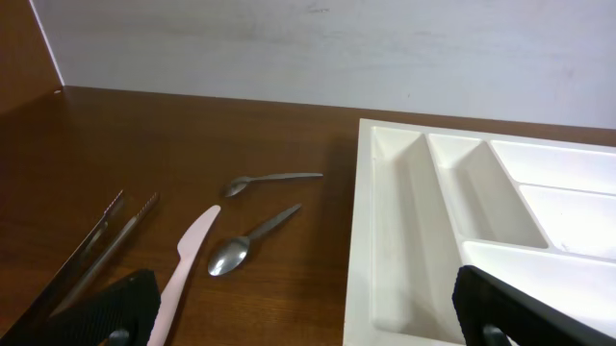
what sideways move puts the gripper in line with the tray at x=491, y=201 in millimeters? Right 222 mm.
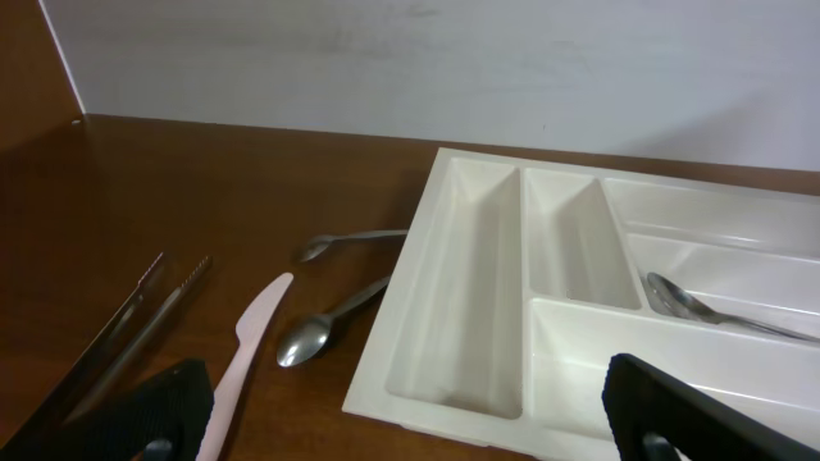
what sideways move puts the gripper in line with the tray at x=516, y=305 in millimeters? Right 76 mm.
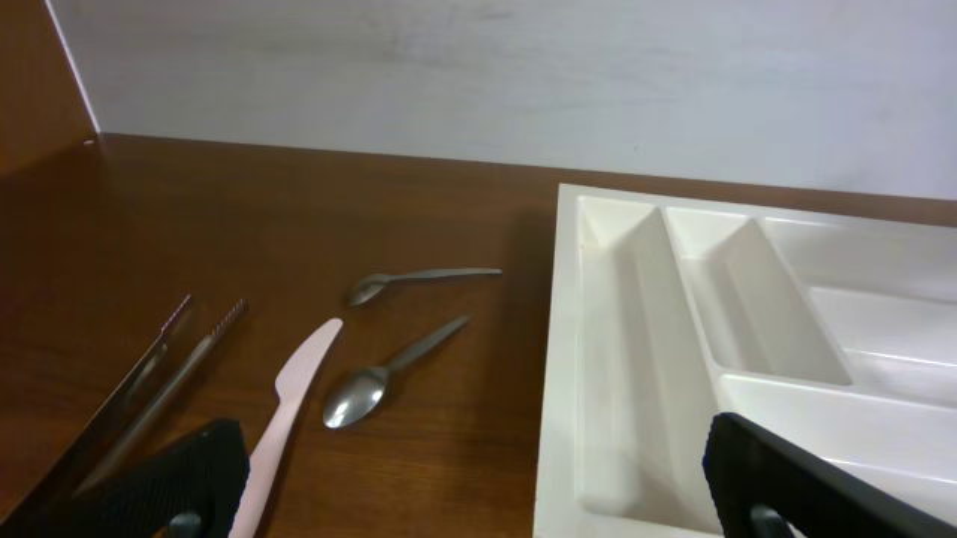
what sideways move puts the gripper in line with the tray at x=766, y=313 in millimeters? Right 223 mm.
